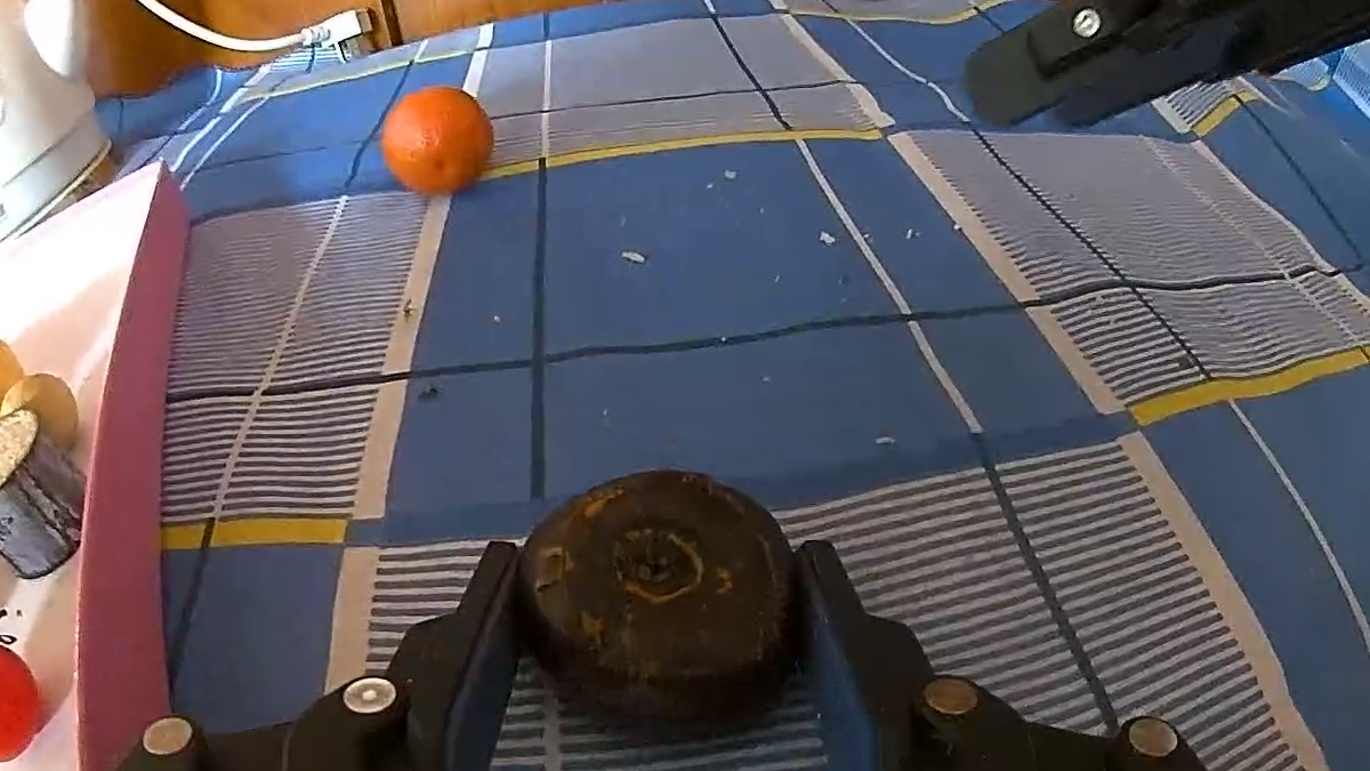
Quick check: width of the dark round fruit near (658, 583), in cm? 4.1 centimeters
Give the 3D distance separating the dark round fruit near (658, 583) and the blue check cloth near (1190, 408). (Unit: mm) 145 millimeters
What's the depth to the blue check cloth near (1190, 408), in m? 0.142 meters
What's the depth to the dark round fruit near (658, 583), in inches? 4.0 inches
